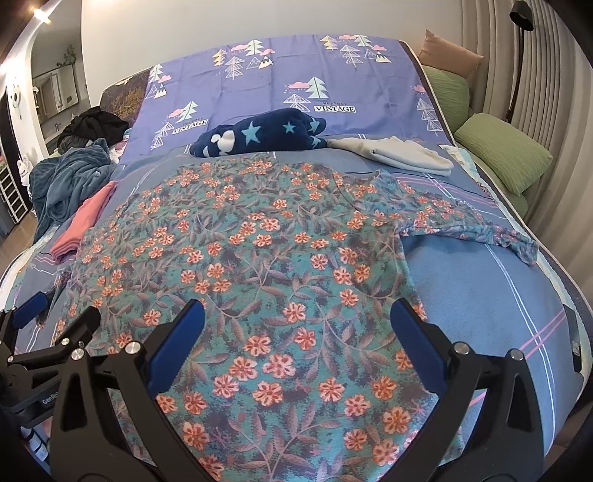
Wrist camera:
Relative to the camera, the bed @ (478, 297) sits at a depth of 7.1 inches.
Between the folded garment @ (400, 154) and the spot at pixel (100, 250), the lens is nearest to the spot at pixel (100, 250).
Looking through the camera, the spot at pixel (194, 122) is about 31.0 inches away.
